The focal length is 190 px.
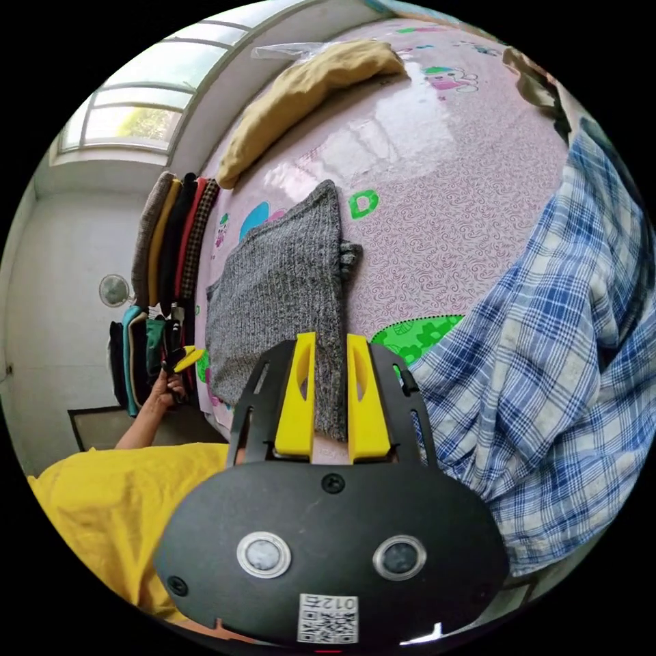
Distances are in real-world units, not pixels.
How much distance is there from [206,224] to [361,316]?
992mm

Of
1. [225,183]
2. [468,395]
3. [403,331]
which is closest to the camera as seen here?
[468,395]

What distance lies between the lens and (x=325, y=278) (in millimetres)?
232

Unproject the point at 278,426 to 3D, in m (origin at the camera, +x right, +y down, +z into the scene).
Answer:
(-0.019, 0.034, 0.065)

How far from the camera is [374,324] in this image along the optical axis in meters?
0.221

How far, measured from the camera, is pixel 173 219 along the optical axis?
23.93 inches

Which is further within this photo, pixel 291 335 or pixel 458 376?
pixel 291 335

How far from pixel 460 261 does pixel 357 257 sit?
0.393 ft

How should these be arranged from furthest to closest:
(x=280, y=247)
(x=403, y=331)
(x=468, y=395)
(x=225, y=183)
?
(x=225, y=183) > (x=280, y=247) > (x=403, y=331) > (x=468, y=395)

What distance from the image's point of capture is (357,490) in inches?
1.64

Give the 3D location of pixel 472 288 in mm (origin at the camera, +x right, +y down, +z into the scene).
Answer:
(138, -44, 151)

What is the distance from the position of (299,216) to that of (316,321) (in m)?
0.197

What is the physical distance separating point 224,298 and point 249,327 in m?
0.182

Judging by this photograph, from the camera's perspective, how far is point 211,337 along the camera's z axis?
1.739ft

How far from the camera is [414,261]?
187 mm

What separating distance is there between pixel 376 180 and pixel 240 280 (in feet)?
1.096

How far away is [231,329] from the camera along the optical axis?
0.420m

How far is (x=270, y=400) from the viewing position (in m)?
0.074

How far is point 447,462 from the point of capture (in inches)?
5.66

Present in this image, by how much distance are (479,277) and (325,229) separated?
0.657 feet

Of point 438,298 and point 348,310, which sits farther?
point 348,310

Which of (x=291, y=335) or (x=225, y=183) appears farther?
(x=225, y=183)

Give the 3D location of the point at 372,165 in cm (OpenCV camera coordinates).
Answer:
(6.4, -24.5, 20.9)
